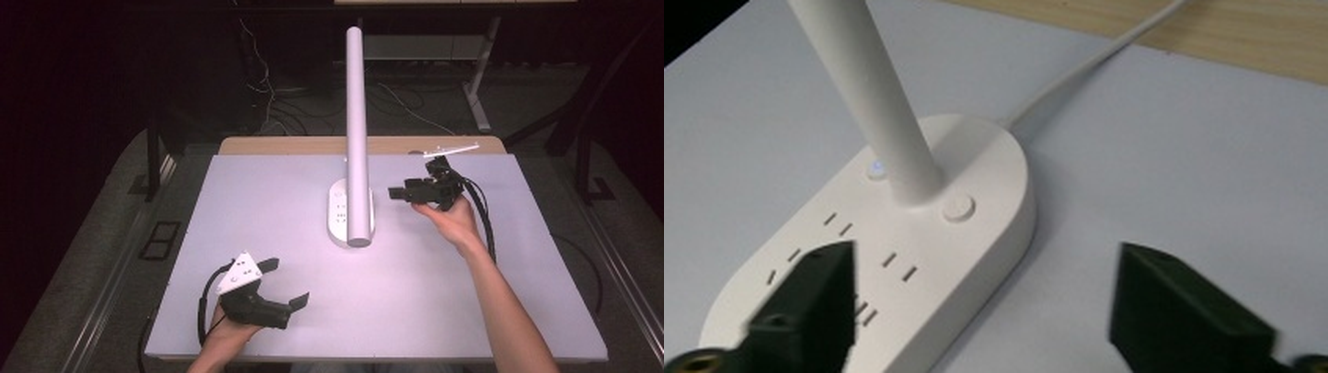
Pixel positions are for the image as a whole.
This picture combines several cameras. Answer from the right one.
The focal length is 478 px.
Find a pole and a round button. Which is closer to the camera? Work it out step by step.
Pole: pixel (858, 76), depth ≈ 16.4 cm
Round button: pixel (956, 206), depth ≈ 20.8 cm
Compare the depths: 16.4 < 20.8
Closer: pole
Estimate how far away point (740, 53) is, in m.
0.424
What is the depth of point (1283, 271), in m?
0.182
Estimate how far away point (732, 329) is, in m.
0.210
